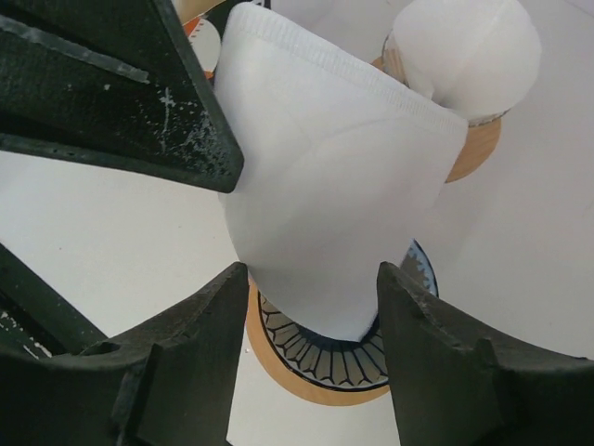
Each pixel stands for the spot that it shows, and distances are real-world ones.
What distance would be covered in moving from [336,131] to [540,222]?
0.403 metres

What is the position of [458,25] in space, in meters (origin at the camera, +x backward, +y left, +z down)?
(-0.254, -0.105, -0.129)

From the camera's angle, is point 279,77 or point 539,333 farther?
point 539,333

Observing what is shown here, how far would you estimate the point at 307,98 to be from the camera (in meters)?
0.122

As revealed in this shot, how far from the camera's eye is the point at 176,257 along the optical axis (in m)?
0.411

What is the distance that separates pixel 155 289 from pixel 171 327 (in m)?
0.337

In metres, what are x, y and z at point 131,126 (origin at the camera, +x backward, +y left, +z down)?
(-0.101, 0.041, -0.024)

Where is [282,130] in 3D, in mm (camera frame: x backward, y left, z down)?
(-125, 4, -29)

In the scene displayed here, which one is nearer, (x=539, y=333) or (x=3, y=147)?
(x=3, y=147)

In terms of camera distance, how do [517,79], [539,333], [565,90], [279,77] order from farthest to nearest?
[565,90] > [539,333] > [517,79] > [279,77]

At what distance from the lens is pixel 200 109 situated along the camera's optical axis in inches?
4.22

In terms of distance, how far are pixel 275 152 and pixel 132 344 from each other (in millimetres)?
72

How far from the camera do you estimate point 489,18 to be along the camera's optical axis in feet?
0.827

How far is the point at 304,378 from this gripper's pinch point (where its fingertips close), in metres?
0.090

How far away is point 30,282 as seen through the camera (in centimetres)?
40.3

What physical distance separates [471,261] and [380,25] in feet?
1.068

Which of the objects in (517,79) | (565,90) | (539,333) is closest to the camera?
(517,79)

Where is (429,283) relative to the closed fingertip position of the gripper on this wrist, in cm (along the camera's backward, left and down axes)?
(-6.3, -6.5, 1.6)

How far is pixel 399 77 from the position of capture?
0.253 m

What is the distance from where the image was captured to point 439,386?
0.245 feet

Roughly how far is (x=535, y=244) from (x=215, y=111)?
0.427 m

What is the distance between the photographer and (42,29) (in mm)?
84

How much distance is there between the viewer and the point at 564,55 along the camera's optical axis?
1.675 ft

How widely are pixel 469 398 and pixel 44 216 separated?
1.520ft

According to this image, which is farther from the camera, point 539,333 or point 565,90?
point 565,90

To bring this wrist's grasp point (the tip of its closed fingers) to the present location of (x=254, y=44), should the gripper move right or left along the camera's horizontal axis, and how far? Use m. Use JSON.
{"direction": "left", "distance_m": 0.018}

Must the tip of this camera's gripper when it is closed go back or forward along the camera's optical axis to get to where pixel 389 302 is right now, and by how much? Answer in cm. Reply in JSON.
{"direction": "back", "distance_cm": 2.7}
